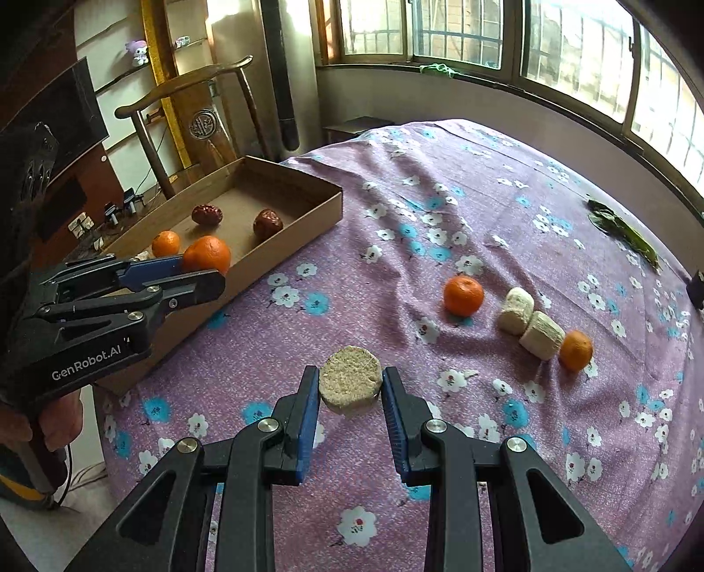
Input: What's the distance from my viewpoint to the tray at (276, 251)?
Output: 239 mm
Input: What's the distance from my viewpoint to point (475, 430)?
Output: 149 mm
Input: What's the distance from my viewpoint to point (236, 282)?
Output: 223 mm
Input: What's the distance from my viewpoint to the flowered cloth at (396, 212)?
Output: 290 mm
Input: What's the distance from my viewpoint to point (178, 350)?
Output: 210 mm
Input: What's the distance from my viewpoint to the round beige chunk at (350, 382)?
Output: 110 mm
